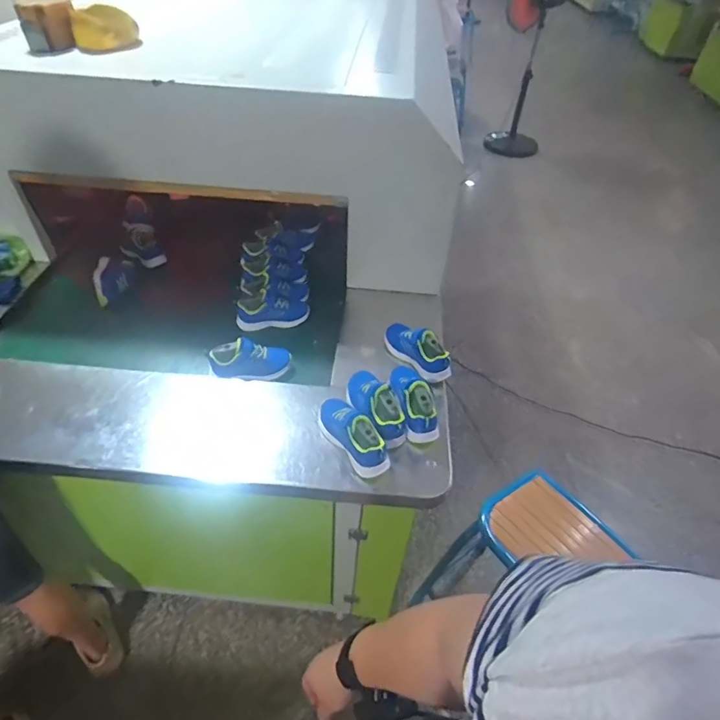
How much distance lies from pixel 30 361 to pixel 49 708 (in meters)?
0.834

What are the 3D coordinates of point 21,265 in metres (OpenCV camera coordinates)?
(-0.855, -0.239, 1.238)

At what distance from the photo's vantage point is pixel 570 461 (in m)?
1.677

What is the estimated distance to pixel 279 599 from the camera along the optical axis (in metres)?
1.303

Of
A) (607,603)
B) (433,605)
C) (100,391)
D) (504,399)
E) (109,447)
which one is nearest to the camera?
(607,603)

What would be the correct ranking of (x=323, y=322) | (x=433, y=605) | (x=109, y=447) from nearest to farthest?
1. (x=433, y=605)
2. (x=109, y=447)
3. (x=323, y=322)

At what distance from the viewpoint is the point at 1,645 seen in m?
1.271

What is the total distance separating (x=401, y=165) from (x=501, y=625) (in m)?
0.958

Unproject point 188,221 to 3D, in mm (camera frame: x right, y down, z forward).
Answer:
(-496, -401, 1417)

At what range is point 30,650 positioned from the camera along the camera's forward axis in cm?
126.5

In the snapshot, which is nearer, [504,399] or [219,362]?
[219,362]

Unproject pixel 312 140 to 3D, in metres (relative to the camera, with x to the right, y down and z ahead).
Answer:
(-0.101, -0.466, 1.045)

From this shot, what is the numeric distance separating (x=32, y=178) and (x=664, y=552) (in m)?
2.046

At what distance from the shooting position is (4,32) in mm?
1115

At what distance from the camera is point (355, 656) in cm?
53.9

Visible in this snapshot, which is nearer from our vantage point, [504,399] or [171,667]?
[171,667]

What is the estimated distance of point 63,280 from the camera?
4.100 ft

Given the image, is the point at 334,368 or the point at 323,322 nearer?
the point at 334,368

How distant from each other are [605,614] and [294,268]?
1.197 metres

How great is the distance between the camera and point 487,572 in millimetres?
1436

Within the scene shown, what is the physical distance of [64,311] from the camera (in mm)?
1194

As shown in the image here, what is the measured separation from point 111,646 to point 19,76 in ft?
4.343

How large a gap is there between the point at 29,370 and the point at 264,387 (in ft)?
1.737
